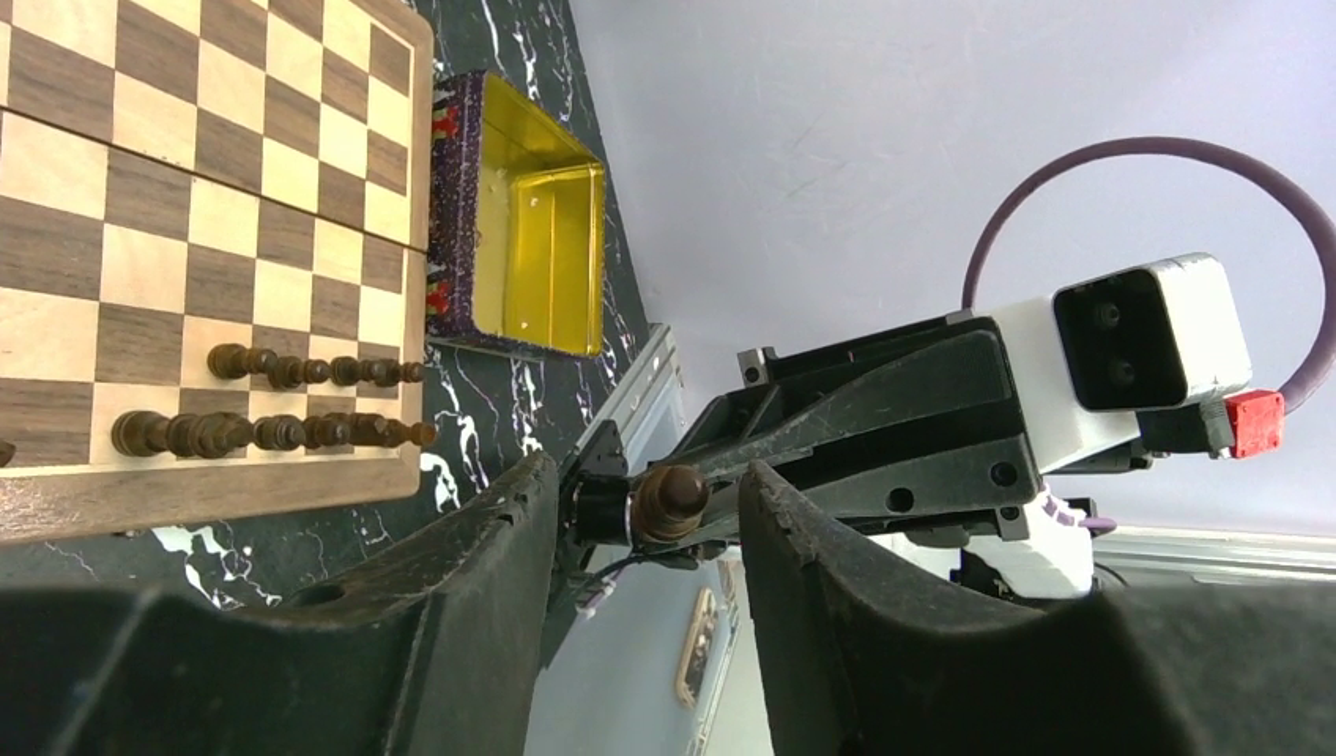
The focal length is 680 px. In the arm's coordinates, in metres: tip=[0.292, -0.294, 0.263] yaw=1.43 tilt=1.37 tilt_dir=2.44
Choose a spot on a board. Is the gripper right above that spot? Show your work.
Board: at (215, 156)
Spot straight below the gripper: (38, 457)
Offset right in the picture ~ 0.051 m
Offset up in the picture ~ 0.127 m
Picture right, in the arm's axes = (cos(yaw), sin(yaw)) = (cos(1.43), sin(1.43)) = (0.140, 0.990)
Picture up, in the arm's axes = (-sin(yaw), cos(yaw)) = (-0.990, 0.140)
Move = offset right * picture right + offset up * picture up = 0.051 * (0.140, 0.990) + 0.127 * (-0.990, 0.140) = (-0.119, 0.068) m
Goal = tip + move = (0.292, -0.294) + (-0.119, 0.068) = (0.173, -0.226) m
Length of the move = sqrt((-0.119)**2 + 0.068**2) = 0.137 m
Lined up (within 0.02 m)? 0.137 >= 0.02, so no
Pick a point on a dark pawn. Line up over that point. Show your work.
Dark pawn: at (233, 361)
Spot straight below the gripper: (38, 457)
Offset right in the picture ~ 0.060 m
Offset up in the picture ~ 0.040 m
Picture right, in the arm's axes = (cos(yaw), sin(yaw)) = (cos(1.43), sin(1.43)) = (0.140, 0.990)
Picture up, in the arm's axes = (-sin(yaw), cos(yaw)) = (-0.990, 0.140)
Move = offset right * picture right + offset up * picture up = 0.060 * (0.140, 0.990) + 0.040 * (-0.990, 0.140) = (-0.031, 0.065) m
Goal = tip + move = (0.292, -0.294) + (-0.031, 0.065) = (0.261, -0.229) m
Length of the move = sqrt((-0.031)**2 + 0.065**2) = 0.072 m
Lined up to begin with (within 0.02 m)? 0.072 >= 0.02, so no
